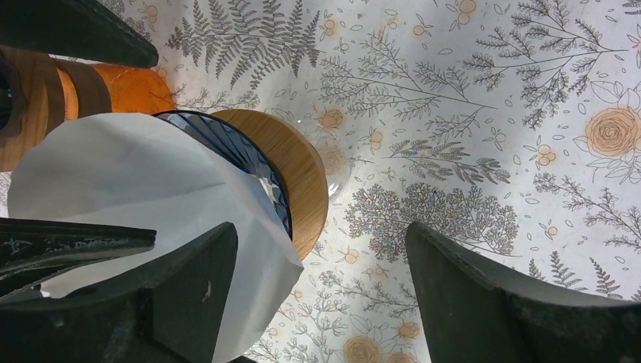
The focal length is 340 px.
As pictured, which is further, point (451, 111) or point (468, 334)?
point (451, 111)

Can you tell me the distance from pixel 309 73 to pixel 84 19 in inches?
7.99

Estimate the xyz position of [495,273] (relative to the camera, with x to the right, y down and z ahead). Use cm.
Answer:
(4.4, 2.3, 8.5)

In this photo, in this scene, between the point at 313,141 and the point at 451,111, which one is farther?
the point at 313,141

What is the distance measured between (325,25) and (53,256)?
0.908ft

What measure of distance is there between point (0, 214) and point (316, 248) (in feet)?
1.333

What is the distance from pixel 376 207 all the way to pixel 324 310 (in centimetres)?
12.3

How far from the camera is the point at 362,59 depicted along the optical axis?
1.016 ft

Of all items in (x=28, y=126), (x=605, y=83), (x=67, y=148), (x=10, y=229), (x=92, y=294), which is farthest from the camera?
(x=605, y=83)

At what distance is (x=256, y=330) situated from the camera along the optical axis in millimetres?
141

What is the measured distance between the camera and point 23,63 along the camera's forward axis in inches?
8.53

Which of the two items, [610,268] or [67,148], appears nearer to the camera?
[67,148]

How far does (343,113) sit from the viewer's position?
32.1cm

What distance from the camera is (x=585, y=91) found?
10.91 inches

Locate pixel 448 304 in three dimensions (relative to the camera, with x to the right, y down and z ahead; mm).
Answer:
(37, 35, 98)

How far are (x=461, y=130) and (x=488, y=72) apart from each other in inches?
2.06

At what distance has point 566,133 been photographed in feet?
0.933

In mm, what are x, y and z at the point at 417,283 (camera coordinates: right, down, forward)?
(38, 40, 131)

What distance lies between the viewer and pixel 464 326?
0.087m

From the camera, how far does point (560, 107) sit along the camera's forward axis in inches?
11.11

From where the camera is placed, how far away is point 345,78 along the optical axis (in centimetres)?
31.6

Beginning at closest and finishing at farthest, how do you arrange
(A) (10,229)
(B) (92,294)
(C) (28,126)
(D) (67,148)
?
(B) (92,294) < (A) (10,229) < (D) (67,148) < (C) (28,126)

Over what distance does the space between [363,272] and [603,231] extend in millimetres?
212
